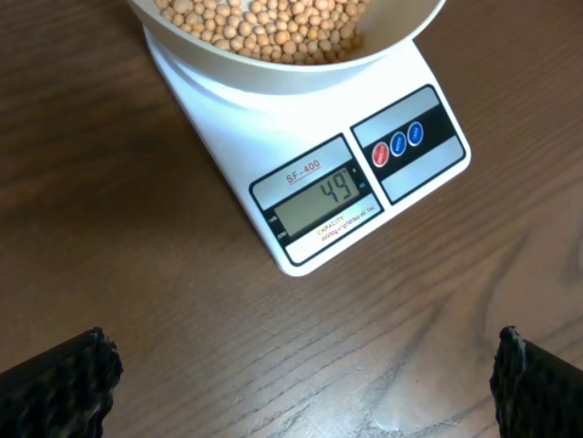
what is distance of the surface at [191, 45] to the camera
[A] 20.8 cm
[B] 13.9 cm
B
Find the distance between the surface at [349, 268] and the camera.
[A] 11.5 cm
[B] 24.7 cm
B
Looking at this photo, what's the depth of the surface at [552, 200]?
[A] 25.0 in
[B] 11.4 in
B
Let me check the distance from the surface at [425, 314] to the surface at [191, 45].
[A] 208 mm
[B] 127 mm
A
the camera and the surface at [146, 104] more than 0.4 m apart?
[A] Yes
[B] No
B
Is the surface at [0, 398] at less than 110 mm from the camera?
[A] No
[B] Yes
B
